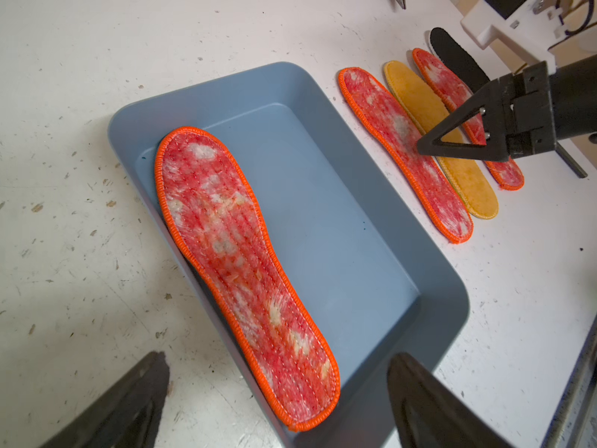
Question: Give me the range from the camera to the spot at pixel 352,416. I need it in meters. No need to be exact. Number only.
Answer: 0.18

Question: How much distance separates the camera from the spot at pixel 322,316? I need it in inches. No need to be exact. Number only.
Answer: 8

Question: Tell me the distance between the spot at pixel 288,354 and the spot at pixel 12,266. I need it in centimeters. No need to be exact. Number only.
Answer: 19

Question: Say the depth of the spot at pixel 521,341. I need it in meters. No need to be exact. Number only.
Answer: 0.28

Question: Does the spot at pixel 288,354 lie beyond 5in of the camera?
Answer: yes

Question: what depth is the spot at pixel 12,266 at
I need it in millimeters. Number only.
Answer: 147

